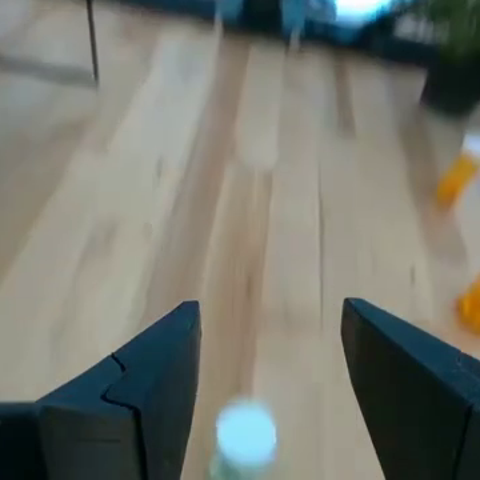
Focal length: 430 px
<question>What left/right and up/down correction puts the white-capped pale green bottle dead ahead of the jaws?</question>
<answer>Getting the TCP in line with the white-capped pale green bottle takes 0 centimeters to the left and 9 centimeters down.</answer>
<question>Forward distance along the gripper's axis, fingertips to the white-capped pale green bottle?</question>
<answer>Along where the gripper points, the separation between its tips and the white-capped pale green bottle is 5 centimeters.</answer>
